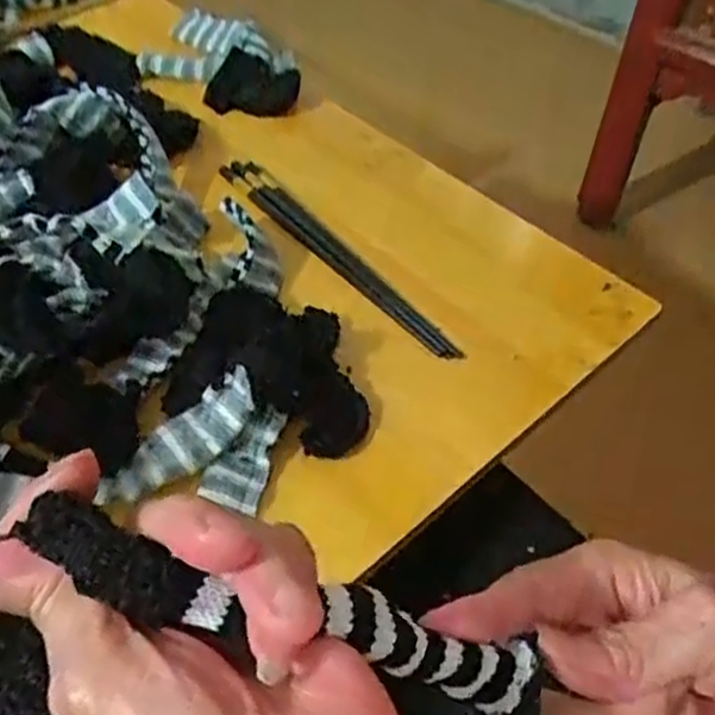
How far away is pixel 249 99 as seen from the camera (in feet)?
2.136

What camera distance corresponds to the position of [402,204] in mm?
539

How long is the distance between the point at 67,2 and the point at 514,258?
494 millimetres

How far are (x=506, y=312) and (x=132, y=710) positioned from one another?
1.278ft

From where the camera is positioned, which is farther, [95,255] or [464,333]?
[464,333]

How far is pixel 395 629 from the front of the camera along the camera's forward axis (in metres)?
0.216

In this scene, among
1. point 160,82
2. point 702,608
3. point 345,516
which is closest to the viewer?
point 702,608

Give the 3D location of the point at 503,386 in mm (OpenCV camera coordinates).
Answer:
(88, 17, 485)

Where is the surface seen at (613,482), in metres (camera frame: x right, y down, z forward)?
(0.426, 0.208, 1.337)

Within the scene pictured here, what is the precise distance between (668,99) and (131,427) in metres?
0.869

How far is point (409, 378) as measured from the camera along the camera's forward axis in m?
0.483

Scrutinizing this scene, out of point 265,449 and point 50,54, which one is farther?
point 50,54

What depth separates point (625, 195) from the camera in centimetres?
132.2

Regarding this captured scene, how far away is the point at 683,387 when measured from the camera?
3.951ft

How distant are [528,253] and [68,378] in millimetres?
308

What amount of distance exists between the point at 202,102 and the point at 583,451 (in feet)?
2.978

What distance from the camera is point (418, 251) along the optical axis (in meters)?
0.525

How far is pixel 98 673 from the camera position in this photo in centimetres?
17.6

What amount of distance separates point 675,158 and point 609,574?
114.2cm

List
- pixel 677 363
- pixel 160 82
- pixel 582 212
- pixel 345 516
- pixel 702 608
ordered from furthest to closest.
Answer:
pixel 582 212, pixel 677 363, pixel 160 82, pixel 345 516, pixel 702 608

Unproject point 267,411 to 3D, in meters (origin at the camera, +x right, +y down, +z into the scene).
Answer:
(-0.050, 0.030, 0.442)

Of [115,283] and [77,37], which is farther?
[77,37]

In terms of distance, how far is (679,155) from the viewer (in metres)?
1.260
